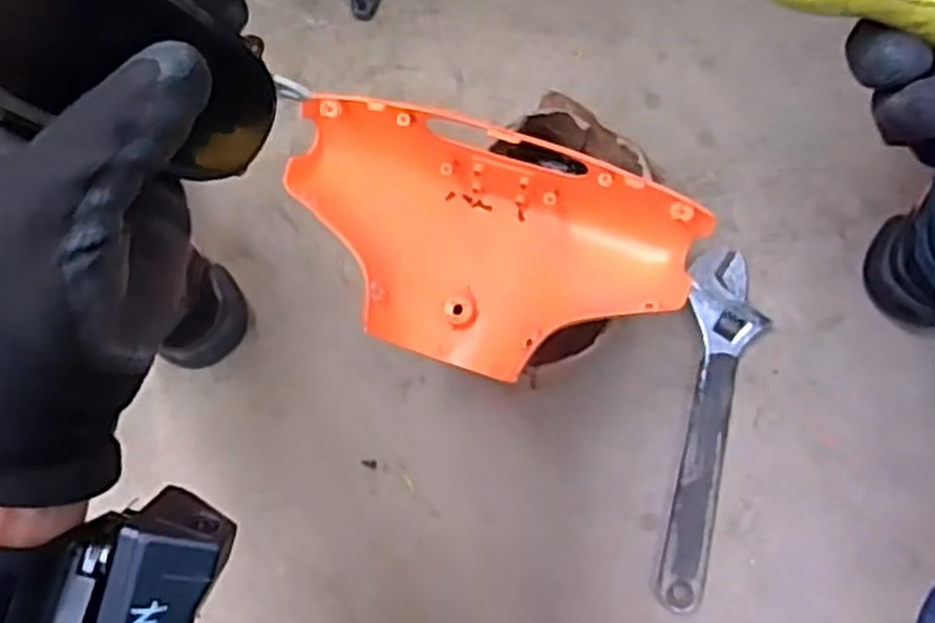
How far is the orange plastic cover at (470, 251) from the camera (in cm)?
60.3
